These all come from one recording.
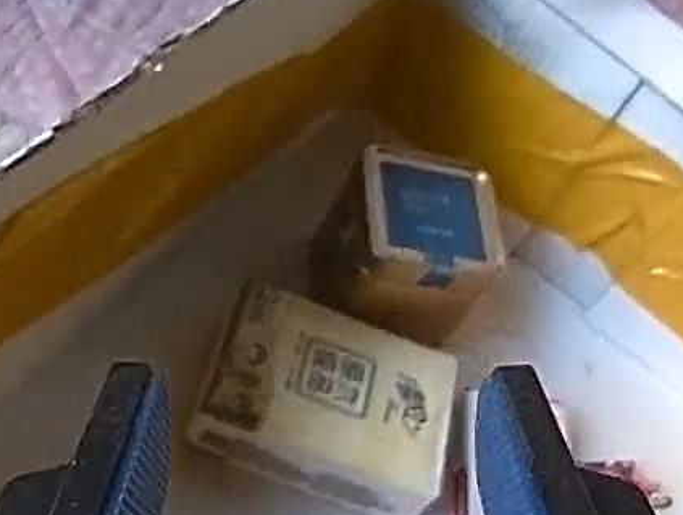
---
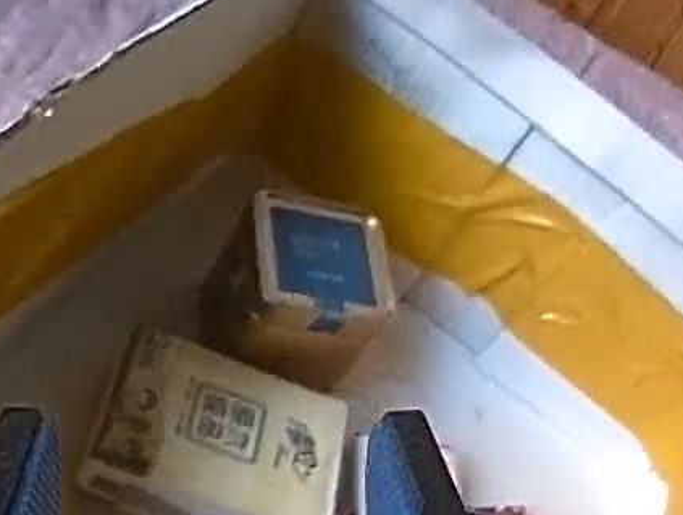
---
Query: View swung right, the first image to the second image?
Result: yes
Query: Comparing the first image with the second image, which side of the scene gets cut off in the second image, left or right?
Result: left
